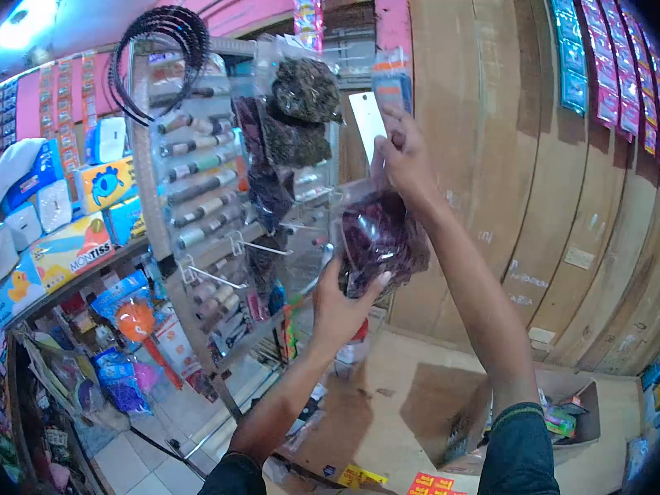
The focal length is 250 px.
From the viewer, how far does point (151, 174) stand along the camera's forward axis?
0.280 meters

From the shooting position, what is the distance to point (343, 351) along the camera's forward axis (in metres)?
0.668

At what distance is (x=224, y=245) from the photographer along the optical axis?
0.474m

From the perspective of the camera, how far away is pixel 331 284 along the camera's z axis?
33.3cm

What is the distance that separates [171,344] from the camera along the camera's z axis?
0.735m

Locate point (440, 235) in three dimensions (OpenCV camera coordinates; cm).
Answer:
(12.7, -1.4, 27.2)

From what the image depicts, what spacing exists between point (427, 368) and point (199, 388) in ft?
3.050

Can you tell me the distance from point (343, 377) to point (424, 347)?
1.395 ft

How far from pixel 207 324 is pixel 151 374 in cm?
39.6

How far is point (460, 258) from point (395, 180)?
11.7 centimetres

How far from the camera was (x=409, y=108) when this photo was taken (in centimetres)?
48.5

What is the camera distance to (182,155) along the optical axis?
323 mm

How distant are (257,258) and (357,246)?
315mm

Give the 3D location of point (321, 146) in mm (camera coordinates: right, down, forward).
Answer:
(-15, -188, 445)

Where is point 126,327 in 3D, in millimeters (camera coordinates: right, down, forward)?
(-517, 207, 467)

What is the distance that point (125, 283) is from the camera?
471 mm

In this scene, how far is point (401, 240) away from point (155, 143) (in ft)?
1.218

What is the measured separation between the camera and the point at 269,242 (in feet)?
1.844
